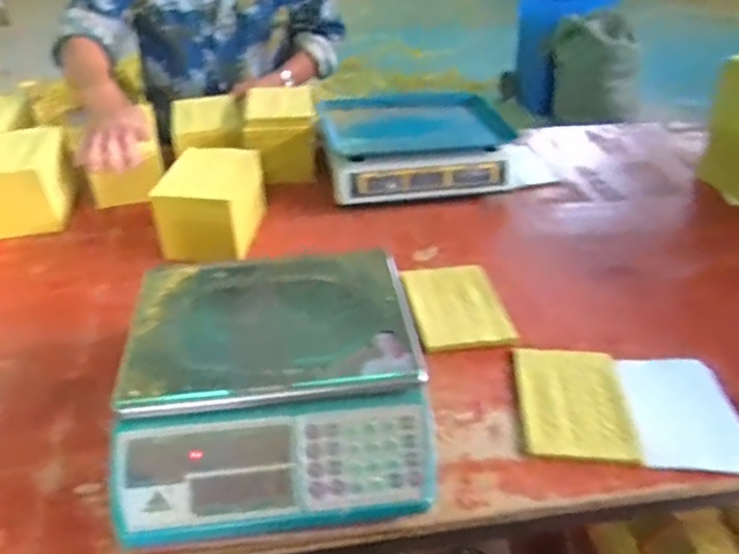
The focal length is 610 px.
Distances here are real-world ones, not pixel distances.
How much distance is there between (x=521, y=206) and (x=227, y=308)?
0.609 m

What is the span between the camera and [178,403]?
55.9 centimetres

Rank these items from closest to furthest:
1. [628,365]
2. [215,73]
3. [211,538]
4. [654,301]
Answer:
1. [211,538]
2. [628,365]
3. [654,301]
4. [215,73]

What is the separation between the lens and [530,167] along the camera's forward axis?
1165mm

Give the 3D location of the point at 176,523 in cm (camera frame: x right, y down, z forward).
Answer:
(-17.0, 21.6, 53.2)

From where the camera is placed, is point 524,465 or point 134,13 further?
point 134,13

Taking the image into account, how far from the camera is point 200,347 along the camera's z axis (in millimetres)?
622

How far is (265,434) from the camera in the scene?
0.565 m

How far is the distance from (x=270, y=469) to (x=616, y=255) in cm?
61.9

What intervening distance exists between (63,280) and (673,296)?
872 mm

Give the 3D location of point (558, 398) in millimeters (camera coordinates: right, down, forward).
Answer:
(215, 138, 697)

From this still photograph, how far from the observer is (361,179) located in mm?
983

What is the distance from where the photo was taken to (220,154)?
926 mm

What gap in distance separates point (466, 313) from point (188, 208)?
410 millimetres

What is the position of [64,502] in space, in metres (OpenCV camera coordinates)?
(-0.296, 0.219, 0.588)

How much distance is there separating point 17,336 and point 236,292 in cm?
31.2

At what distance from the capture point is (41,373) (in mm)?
721

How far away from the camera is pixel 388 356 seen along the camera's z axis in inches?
23.94

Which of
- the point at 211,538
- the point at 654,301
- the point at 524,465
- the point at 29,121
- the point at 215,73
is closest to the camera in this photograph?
the point at 211,538

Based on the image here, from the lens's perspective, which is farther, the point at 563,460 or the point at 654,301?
the point at 654,301

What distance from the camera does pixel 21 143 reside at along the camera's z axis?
951mm

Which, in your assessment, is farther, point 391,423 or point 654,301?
point 654,301

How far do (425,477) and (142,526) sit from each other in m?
0.255
